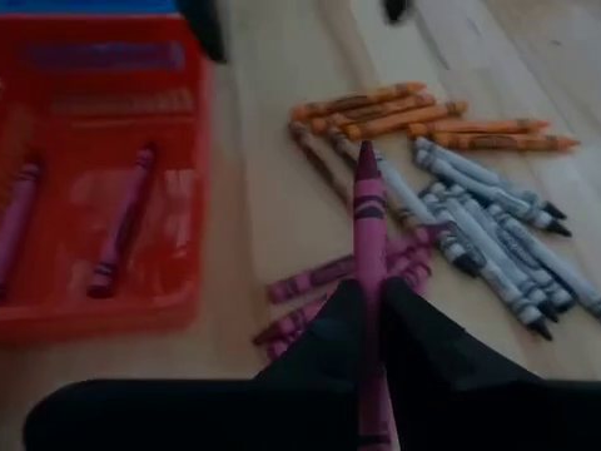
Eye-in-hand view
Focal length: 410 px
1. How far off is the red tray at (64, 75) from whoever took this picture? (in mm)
218 millimetres
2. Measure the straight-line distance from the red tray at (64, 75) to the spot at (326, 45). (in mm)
162 millimetres
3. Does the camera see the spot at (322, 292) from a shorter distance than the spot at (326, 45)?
Yes
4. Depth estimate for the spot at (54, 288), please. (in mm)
183 millimetres
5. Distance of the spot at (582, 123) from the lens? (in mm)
249 millimetres
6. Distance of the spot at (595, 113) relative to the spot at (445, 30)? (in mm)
122 millimetres
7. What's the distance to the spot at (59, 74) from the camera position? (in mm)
217 millimetres
